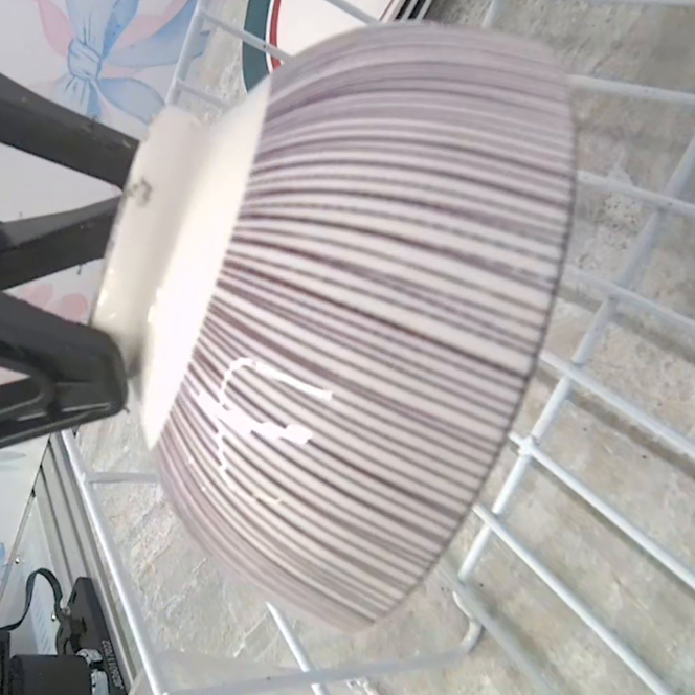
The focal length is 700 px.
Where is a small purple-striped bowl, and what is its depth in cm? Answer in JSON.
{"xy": [362, 301], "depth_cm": 9.3}
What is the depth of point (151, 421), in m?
0.12
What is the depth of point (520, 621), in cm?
23.9
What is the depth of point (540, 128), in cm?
9.5
